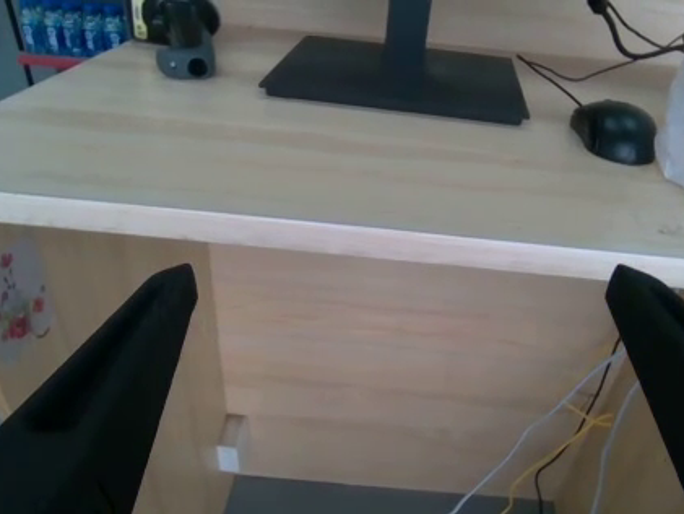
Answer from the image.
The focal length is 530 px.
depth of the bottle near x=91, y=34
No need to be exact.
1233 mm
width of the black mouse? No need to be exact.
60 mm
